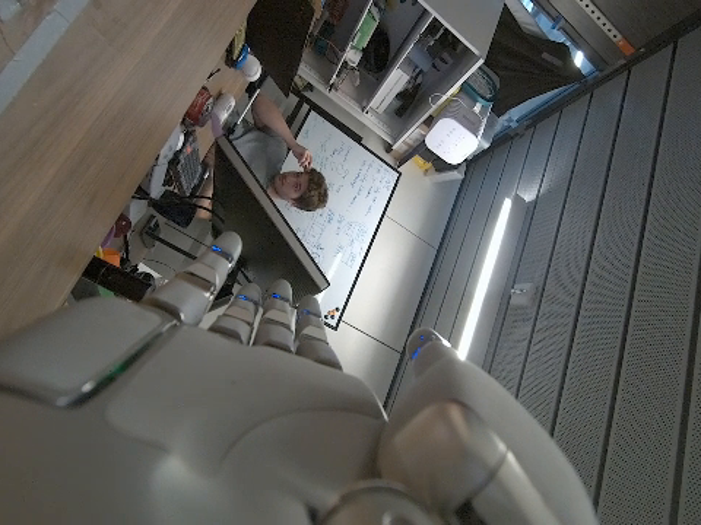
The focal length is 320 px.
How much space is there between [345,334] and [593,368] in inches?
58.72

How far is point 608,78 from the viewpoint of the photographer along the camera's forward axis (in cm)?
195.1

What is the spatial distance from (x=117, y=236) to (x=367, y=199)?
5.837 feet

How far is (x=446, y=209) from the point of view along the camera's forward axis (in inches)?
112.46

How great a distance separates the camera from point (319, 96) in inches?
94.01

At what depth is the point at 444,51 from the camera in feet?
6.721

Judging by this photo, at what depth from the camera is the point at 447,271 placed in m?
2.507

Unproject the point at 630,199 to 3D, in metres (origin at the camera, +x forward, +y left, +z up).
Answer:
(1.519, -1.269, 0.265)

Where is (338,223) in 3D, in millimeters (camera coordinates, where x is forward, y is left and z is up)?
(2234, 89, 245)

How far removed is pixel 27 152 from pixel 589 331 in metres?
1.765

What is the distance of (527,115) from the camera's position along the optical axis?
2434 mm

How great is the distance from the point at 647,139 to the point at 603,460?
135.0cm

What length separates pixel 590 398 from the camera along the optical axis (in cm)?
129.0

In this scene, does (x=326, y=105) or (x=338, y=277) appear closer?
(x=338, y=277)

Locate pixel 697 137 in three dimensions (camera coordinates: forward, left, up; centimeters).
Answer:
(138.6, -142.2, 47.2)

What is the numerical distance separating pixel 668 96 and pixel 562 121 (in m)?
0.589

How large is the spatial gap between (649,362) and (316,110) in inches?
84.53

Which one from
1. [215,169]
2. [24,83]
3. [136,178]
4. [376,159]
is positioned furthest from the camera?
[376,159]

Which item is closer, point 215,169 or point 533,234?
point 215,169

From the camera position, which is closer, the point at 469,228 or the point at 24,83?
the point at 24,83

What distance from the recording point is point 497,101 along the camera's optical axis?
2359mm

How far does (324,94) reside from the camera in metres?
2.387

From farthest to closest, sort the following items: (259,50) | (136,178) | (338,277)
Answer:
(338,277), (259,50), (136,178)
